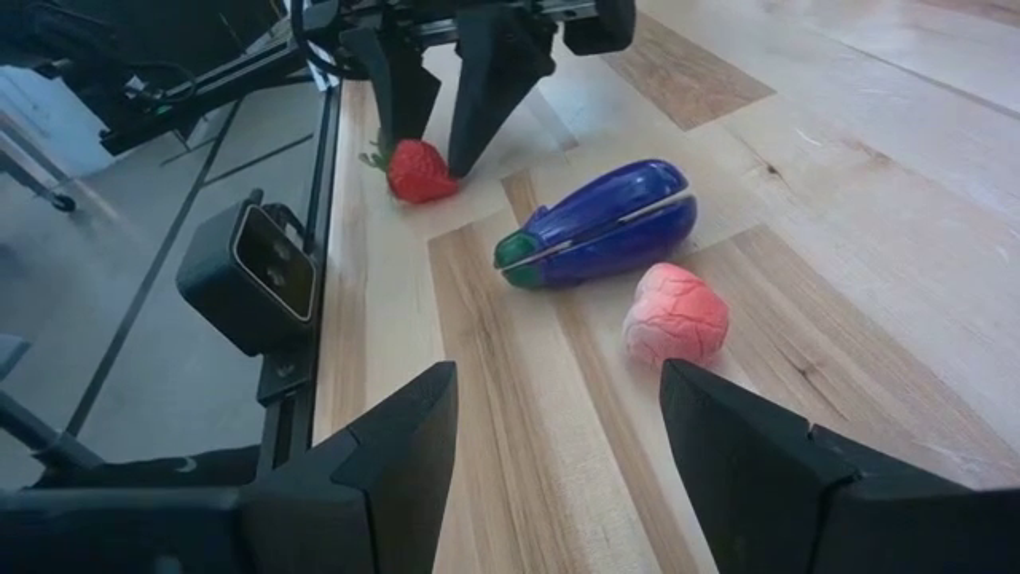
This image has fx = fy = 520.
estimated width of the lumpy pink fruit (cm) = 2.6
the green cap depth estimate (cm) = 18.6
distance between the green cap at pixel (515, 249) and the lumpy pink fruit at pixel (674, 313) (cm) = 6.5
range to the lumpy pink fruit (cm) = 14.1
